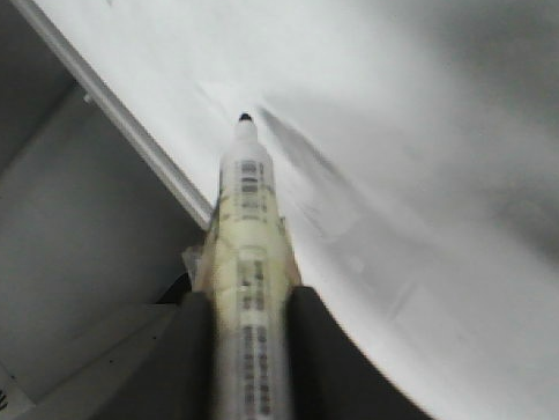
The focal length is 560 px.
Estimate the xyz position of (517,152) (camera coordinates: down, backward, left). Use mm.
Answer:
(-11, -112, -46)

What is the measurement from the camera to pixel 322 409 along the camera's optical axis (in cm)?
8.0

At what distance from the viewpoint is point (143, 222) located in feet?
4.204

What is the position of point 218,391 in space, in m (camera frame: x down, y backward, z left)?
(0.030, -0.095, 0.010)

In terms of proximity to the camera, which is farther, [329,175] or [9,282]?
[9,282]

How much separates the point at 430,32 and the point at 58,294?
136.9cm

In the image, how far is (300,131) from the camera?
171 mm

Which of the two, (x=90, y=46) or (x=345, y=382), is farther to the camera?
(x=90, y=46)

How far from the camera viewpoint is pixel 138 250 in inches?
50.51

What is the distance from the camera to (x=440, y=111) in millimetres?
122

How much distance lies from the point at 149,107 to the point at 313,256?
109mm

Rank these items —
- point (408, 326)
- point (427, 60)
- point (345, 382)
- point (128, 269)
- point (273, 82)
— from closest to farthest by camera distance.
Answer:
point (345, 382) → point (427, 60) → point (273, 82) → point (408, 326) → point (128, 269)

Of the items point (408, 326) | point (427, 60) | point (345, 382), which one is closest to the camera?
point (345, 382)

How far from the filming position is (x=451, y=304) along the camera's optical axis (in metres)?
0.163

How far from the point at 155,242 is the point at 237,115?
1.111 m

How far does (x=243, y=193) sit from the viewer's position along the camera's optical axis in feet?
0.435

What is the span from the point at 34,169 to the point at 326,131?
137.3 cm

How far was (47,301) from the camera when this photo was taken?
1348 mm

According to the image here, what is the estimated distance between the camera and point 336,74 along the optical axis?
14.2 cm

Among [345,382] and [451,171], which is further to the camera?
[451,171]

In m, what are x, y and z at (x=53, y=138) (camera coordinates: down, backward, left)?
(-0.176, -1.368, 0.557)

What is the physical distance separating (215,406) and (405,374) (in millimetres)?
134

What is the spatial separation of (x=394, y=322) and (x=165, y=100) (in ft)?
0.426
